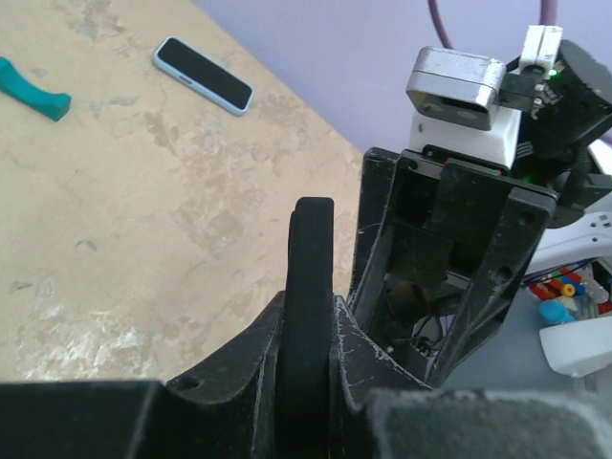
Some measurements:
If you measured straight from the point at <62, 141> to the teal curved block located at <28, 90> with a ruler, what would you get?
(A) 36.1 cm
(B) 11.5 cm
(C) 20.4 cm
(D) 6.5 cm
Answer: (D)
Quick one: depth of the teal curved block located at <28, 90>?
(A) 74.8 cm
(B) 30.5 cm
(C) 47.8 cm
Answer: (C)
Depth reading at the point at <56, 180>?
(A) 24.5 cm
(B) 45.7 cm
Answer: (B)
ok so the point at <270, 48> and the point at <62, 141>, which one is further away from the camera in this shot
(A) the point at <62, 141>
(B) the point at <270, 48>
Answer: (B)
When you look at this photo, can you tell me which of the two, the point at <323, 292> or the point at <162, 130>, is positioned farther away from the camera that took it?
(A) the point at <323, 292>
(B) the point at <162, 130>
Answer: (B)
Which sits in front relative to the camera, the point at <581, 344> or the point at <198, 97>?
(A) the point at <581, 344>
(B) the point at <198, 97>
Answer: (B)
